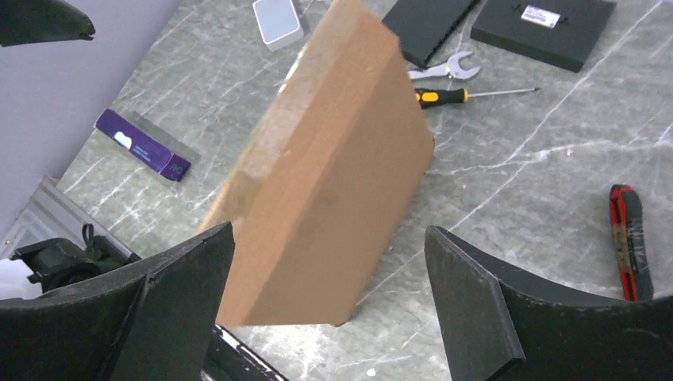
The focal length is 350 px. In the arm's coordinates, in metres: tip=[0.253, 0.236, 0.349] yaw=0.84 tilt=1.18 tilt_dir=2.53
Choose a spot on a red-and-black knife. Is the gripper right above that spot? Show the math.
Red-and-black knife: at (624, 200)
Where the gripper would land: (407, 274)
Error right in the image ≈ 0.253 m
Error up in the image ≈ 0.076 m
Image right, in the arm's axes = (cos(yaw), sin(yaw)) = (cos(0.84), sin(0.84)) = (0.667, 0.745)
Image up, in the arm's axes = (-sin(yaw), cos(yaw)) = (-0.745, 0.667)
Move = error right * image right + error up * image up = 0.253 * (0.667, 0.745) + 0.076 * (-0.745, 0.667) = (0.112, 0.239) m
New position = tip + move = (0.253, 0.236) + (0.112, 0.239) = (0.365, 0.475) m
Length of the move = sqrt(0.112^2 + 0.239^2) = 0.264 m
Lined up (within 0.02 m)? 0.264 >= 0.02, so no
